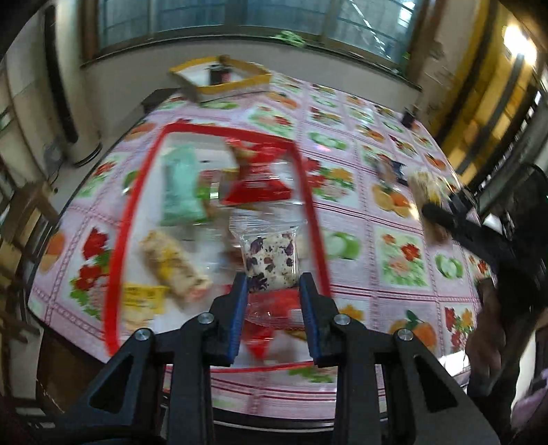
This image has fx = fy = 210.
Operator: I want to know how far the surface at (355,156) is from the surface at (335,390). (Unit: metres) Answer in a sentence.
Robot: The Euclidean distance from the surface at (355,156) to the surface at (335,390) measures 0.405 m.
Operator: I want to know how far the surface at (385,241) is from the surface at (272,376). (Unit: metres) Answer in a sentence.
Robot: The Euclidean distance from the surface at (385,241) to the surface at (272,376) measures 0.241 m.
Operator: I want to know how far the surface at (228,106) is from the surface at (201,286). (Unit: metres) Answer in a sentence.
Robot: The Euclidean distance from the surface at (228,106) to the surface at (201,286) measures 0.357 m.
